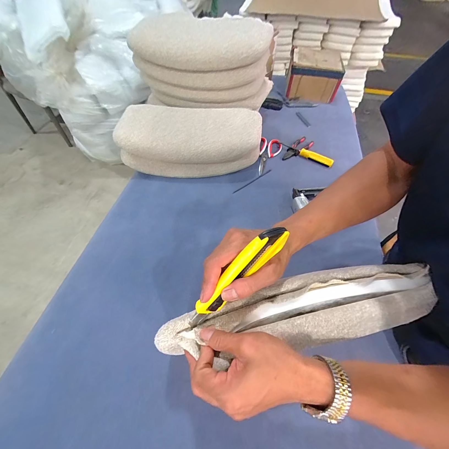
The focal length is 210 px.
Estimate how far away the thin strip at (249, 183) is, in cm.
67.0
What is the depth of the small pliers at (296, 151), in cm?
75.6
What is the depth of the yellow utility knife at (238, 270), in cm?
24.5
